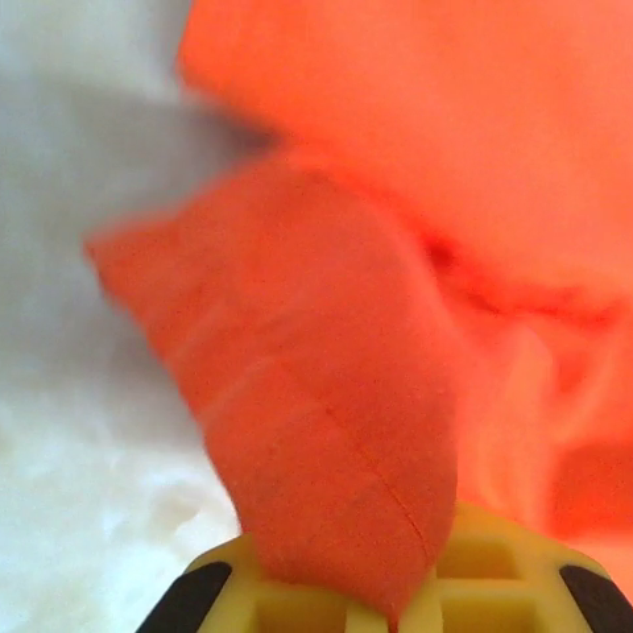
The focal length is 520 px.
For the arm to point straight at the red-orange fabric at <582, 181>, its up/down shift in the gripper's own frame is 3.1 centimeters up.
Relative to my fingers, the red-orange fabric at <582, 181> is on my right.
